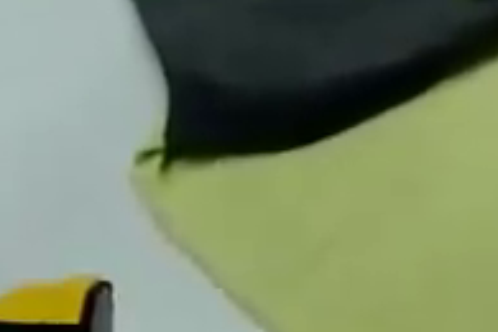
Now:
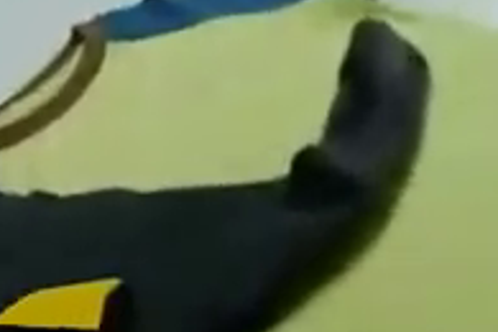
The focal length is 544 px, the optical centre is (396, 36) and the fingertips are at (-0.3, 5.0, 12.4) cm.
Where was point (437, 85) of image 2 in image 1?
out of view
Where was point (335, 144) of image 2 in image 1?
out of view
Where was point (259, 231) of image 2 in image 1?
[442, 11]
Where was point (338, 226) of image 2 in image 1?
out of view
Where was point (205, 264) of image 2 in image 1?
[393, 28]
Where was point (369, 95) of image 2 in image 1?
out of view
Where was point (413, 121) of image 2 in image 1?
out of view
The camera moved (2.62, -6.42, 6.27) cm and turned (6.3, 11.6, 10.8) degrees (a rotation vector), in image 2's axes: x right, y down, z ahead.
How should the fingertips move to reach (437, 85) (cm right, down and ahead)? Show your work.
In image 1: out of view, so can't triangulate
Depth by eye ≈ 30.1 cm
Right of the camera = (x - centre x) * depth / focal length = (437 - 396) * 30.1 / 544 = 2.3 cm
Down from the camera = (y - centre y) * depth / focal length = (85 - 36) * 30.1 / 544 = 2.7 cm
Offset = (right, down, depth) - fingertips = (2.3, 2.7, 30.1) - (-0.3, 5.0, 12.4) = (2.6, -2.3, 17.7) cm
Is that point where the fingertips would close? no
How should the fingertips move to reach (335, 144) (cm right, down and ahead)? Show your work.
In image 1: out of view, so can't triangulate
Depth by eye ≈ 23.8 cm
Right of the camera = (x - centre x) * depth / focal length = (335 - 396) * 23.8 / 544 = -2.7 cm
Down from the camera = (y - centre y) * depth / focal length = (144 - 36) * 23.8 / 544 = 4.7 cm
Offset = (right, down, depth) - fingertips = (-2.7, 4.7, 23.8) - (-0.3, 5.0, 12.4) = (-2.4, -0.3, 11.4) cm
Is that point where the fingertips would close? no
